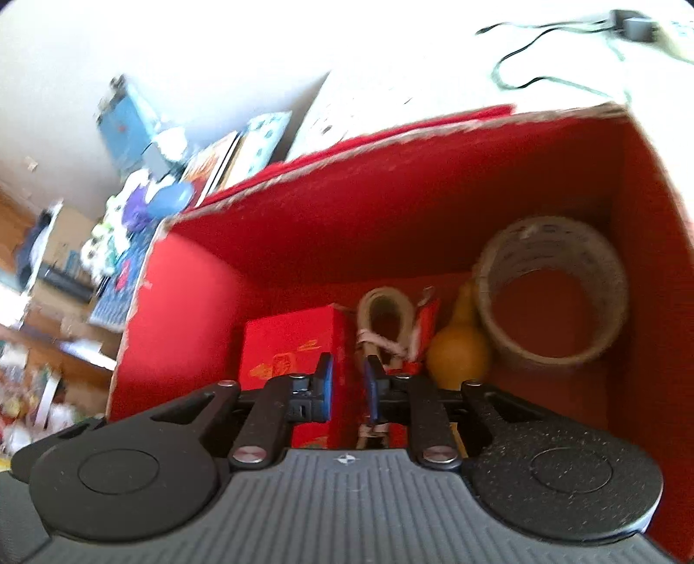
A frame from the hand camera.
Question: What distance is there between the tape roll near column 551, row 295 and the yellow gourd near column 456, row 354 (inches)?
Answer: 3.1 inches

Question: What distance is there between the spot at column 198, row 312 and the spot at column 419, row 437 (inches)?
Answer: 8.5 inches

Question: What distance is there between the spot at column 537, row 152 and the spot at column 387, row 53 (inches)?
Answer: 17.1 inches

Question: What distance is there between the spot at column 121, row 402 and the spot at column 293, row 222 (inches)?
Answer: 6.5 inches

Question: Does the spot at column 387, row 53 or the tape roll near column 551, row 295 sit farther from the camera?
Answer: the spot at column 387, row 53

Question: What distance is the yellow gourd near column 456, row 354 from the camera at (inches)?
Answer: 6.5 inches

